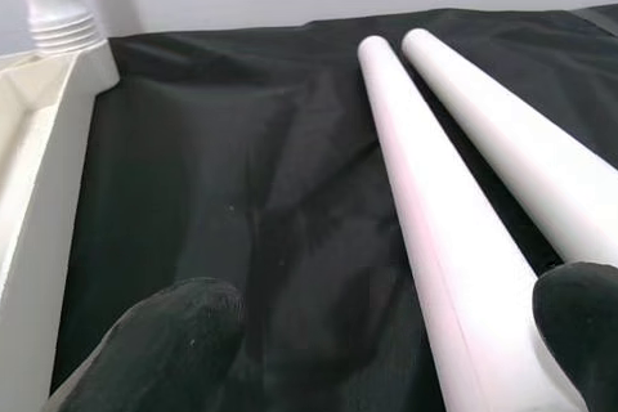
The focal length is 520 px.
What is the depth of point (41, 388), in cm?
15.6
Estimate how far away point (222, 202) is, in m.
0.234
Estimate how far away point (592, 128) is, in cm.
27.6
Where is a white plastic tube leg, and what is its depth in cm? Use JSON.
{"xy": [596, 216], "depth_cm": 16.7}
